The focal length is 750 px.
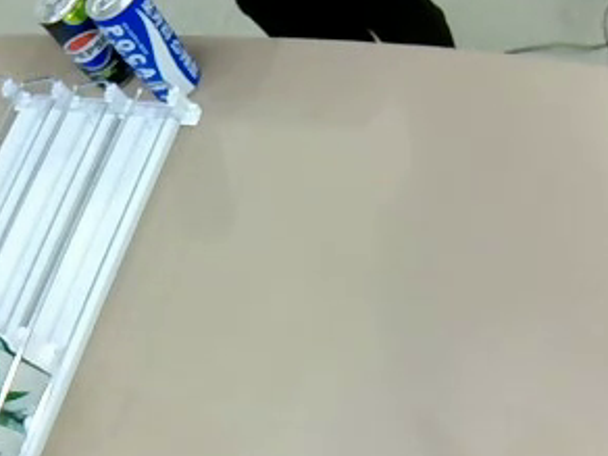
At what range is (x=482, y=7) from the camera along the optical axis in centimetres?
179.7

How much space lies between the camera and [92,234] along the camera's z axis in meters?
0.671

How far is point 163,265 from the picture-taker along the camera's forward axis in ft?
2.089

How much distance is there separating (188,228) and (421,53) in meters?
0.255

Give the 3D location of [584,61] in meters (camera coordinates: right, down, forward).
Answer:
(0.653, -0.383, 1.646)

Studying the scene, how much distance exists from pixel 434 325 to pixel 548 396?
0.322 ft

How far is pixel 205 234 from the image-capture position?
0.636m

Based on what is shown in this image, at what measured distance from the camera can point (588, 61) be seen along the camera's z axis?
1.642m

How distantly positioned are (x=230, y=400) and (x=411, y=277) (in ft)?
0.541

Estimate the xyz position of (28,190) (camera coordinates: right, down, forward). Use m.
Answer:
(-0.276, -0.039, 0.725)

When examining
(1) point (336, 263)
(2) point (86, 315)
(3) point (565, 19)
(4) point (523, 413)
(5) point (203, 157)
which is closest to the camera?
(4) point (523, 413)

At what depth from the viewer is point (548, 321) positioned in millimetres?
514

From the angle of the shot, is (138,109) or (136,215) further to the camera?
(138,109)

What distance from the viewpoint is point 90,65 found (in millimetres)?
714

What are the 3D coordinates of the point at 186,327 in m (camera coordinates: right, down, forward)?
(-0.094, 0.081, 0.602)

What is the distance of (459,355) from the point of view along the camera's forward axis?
20.62 inches

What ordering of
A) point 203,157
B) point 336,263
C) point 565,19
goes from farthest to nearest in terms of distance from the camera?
1. point 565,19
2. point 203,157
3. point 336,263

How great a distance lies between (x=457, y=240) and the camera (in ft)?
1.847

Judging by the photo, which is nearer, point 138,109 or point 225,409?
point 225,409

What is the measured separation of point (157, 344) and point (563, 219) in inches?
13.17

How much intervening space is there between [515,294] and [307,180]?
0.654 ft

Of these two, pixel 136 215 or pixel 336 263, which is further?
pixel 136 215

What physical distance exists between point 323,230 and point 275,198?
0.054m
